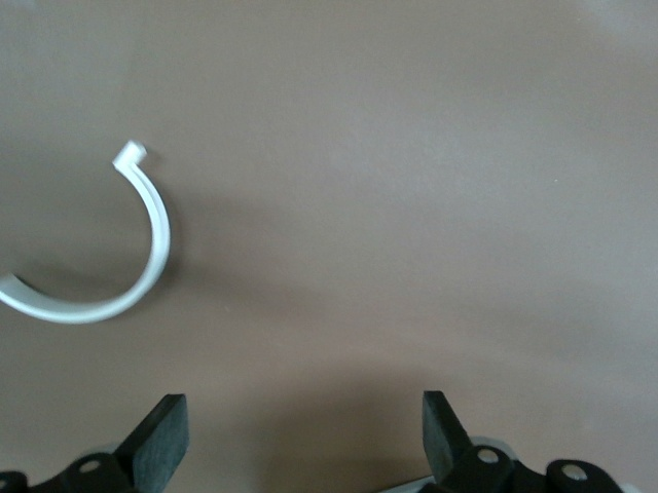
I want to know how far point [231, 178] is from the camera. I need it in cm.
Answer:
It's roughly 37.0 centimetres from the lens.
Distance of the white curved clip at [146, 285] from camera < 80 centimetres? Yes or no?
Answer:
yes
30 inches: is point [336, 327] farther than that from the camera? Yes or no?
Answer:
no
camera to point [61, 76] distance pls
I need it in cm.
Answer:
Roughly 33.5 centimetres.
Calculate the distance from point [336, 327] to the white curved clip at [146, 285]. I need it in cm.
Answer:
18.8 centimetres or so.
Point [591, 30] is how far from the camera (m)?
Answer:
I'd estimate 0.388 metres.
